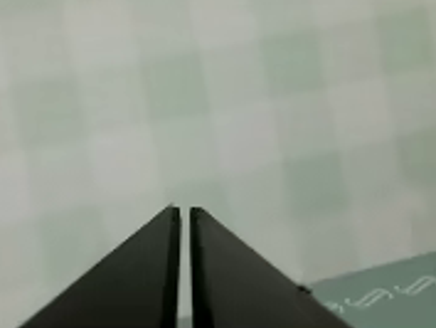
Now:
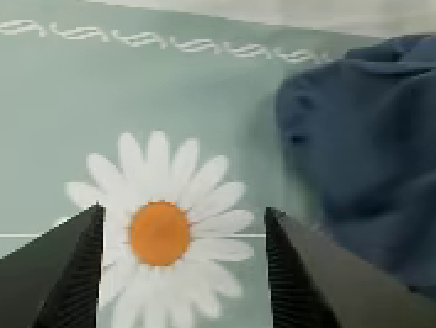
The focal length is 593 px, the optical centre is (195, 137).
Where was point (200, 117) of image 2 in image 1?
out of view
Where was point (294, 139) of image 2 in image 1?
out of view
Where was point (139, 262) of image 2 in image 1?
out of view
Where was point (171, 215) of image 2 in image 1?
out of view
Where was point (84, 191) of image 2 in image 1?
out of view
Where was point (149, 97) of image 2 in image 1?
out of view
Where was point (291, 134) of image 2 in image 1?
out of view
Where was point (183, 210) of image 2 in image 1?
out of view
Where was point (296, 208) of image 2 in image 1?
out of view
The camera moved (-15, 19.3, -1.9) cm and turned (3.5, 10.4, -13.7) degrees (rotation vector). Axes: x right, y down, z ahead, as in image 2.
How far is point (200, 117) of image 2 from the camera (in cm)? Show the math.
Match in image 1: out of view, so can't triangulate
Estimated depth: about 35.9 cm
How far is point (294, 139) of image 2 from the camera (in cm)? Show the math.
Match in image 1: out of view, so can't triangulate
Estimated depth: about 37.9 cm
